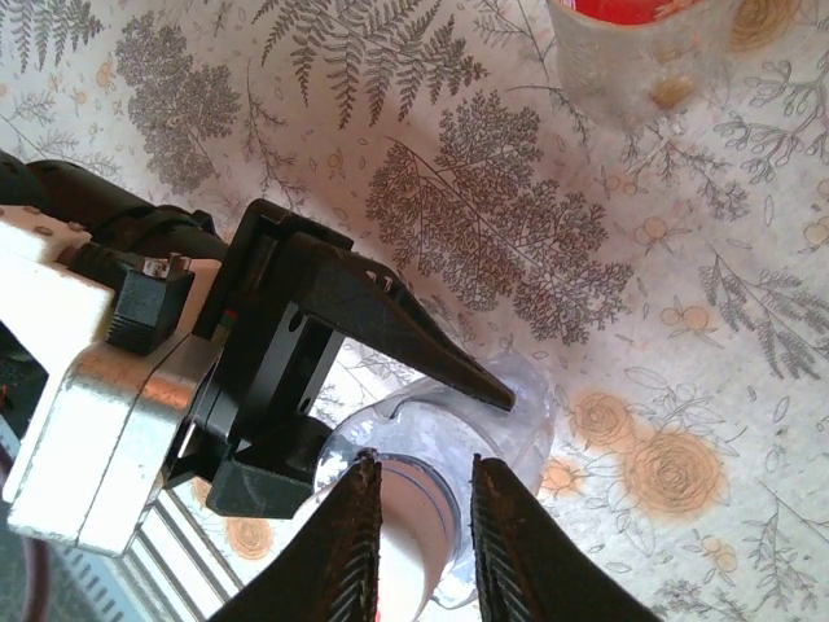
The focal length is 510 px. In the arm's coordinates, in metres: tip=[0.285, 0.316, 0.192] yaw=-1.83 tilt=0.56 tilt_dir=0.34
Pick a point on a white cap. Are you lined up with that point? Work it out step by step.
White cap: at (419, 528)
Going straight down, the gripper lands at: (472, 438)
Error right in the picture ≈ -0.002 m
Error up in the picture ≈ -0.009 m
Picture right, in the arm's axes = (cos(yaw), sin(yaw)) = (cos(-1.83), sin(-1.83)) = (-0.256, -0.967)
Picture up, in the arm's axes = (-sin(yaw), cos(yaw)) = (0.967, -0.256)
Move = error right · picture right + error up · picture up = -0.002 · (-0.256, -0.967) + (-0.009) · (0.967, -0.256) = (-0.008, 0.004) m
Target = tip + move = (0.285, 0.316) + (-0.008, 0.004) = (0.277, 0.320) m
Length of the move = √((-0.008)² + 0.004²) = 0.009 m
Lined up (within 0.02 m)? 0.009 < 0.02, so yes
